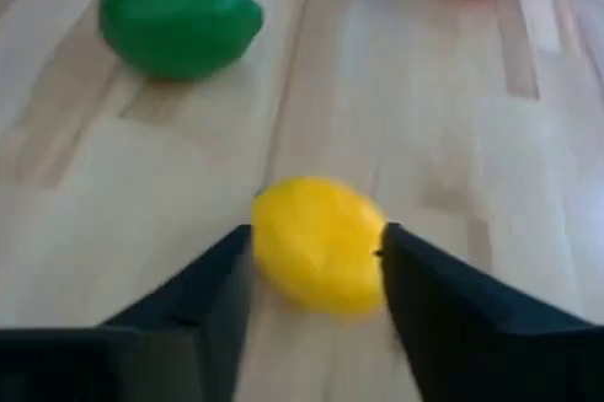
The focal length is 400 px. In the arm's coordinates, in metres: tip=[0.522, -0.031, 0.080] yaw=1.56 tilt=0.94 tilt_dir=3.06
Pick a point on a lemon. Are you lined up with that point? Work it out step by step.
Lemon: pixel (317, 242)
Going straight down, the gripper lands at: (302, 311)
Offset right in the image ≈ 0.004 m
Offset up in the image ≈ 0.022 m
Image right, in the arm's axes = (cos(yaw), sin(yaw)) = (cos(1.56), sin(1.56)) = (0.011, 1.000)
Image up, in the arm's axes = (-sin(yaw), cos(yaw)) = (-1.000, 0.011)
Move = offset right × image right + offset up × image up = 0.004 × (0.011, 1.000) + 0.022 × (-1.000, 0.011) = (-0.022, 0.004) m
Target = tip + move = (0.522, -0.031) + (-0.022, 0.004) = (0.500, -0.027) m
Length of the move = √((-0.022)² + 0.004²) = 0.022 m
Lined up (within 0.02 m)? 0.022 ≥ 0.02, so no
